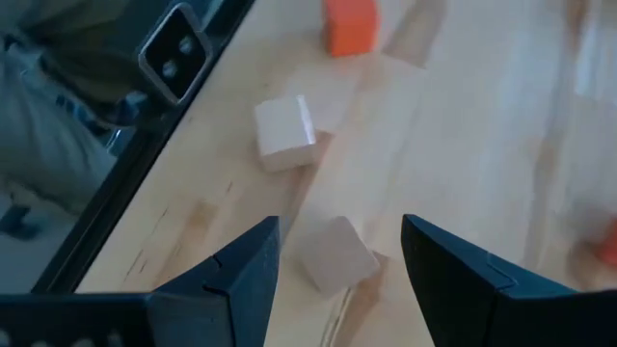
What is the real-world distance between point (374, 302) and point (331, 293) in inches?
0.92

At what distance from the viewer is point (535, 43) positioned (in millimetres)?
218

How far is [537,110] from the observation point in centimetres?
20.1

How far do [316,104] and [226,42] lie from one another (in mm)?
81

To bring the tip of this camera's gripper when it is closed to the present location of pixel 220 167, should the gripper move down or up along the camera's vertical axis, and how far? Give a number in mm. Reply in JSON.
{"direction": "up", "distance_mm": 23}

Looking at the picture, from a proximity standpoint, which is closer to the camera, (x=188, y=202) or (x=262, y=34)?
(x=188, y=202)

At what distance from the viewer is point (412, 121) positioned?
0.199 meters

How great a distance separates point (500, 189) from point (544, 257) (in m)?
0.043

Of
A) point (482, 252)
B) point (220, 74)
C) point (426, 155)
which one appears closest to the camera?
point (482, 252)

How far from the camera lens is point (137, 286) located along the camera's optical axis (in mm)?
167

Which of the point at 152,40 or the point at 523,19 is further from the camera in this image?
the point at 523,19

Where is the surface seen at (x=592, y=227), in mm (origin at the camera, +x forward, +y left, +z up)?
(176, -159, -30)

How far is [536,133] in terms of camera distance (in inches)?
7.71

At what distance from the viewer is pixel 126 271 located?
0.557 feet

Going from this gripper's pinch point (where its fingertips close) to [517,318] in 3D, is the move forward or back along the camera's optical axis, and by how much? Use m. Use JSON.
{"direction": "back", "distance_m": 0.055}

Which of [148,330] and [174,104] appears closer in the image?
[148,330]

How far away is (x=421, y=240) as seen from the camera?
8.8 cm

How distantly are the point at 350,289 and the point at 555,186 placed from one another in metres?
0.137

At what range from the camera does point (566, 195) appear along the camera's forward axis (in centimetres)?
18.3

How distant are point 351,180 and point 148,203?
120 millimetres

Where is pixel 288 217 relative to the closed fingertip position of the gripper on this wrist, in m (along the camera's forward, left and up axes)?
(0.070, 0.025, -0.006)

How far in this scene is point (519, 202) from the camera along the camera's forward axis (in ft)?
0.595

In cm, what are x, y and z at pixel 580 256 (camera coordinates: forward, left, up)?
(17.1, -14.8, -4.6)

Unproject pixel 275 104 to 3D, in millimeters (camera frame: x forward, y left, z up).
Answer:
(173, 21, 39)

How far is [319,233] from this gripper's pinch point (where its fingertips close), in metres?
0.069

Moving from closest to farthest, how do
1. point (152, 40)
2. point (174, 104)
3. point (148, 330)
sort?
point (148, 330) → point (152, 40) → point (174, 104)

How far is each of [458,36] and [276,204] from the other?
0.175m
